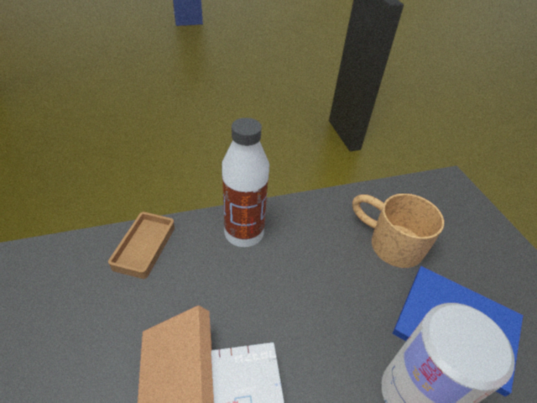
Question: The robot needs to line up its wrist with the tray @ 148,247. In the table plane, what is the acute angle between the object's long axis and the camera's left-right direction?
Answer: 76 degrees

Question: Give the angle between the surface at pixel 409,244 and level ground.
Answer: 89 degrees

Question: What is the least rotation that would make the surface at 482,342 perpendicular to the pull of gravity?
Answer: 0 degrees

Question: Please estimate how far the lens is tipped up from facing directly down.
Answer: 44 degrees

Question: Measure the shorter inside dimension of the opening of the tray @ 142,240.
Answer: 40 mm

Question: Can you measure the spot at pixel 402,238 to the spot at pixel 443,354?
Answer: 179 mm

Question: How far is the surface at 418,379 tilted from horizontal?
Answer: 90 degrees

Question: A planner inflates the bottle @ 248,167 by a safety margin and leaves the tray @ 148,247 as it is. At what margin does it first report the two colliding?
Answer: 64 mm

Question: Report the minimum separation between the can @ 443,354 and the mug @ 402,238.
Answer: 115 mm

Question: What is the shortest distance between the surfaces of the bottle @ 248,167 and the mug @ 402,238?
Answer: 117 mm

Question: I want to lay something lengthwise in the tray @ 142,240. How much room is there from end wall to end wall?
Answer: 78 mm

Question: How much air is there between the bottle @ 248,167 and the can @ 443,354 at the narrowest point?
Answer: 203 mm

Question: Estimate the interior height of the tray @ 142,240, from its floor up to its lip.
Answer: 11 mm

